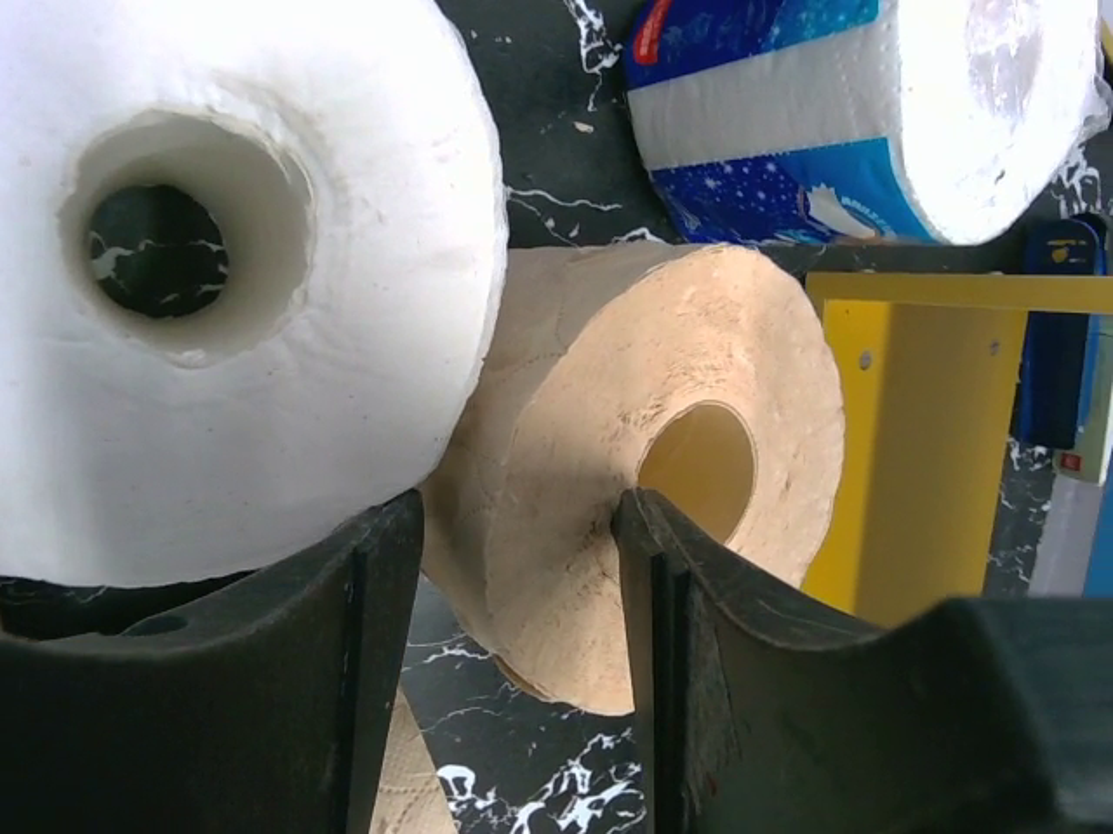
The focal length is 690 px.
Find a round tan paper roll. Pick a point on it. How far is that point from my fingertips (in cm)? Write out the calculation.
Where the fingertips would meet: at (520, 500), depth ≈ 14.9 cm
Round tan paper roll: at (670, 369), depth ≈ 14.1 cm
Ahead = object depth - fingertip depth = 14.1 - 14.9 = -0.8 cm
Right of the fingertips ≈ 3.1 cm
Down from the fingertips ≈ -2.8 cm
Distance = √(ahead² + right² + down²) = √((-0.8)² + 3.1² + (-2.8)²) = 4.3 cm
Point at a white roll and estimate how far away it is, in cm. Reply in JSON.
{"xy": [176, 450], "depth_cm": 10.4}
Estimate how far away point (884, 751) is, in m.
0.039
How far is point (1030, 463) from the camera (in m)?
0.485
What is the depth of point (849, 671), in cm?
4.2
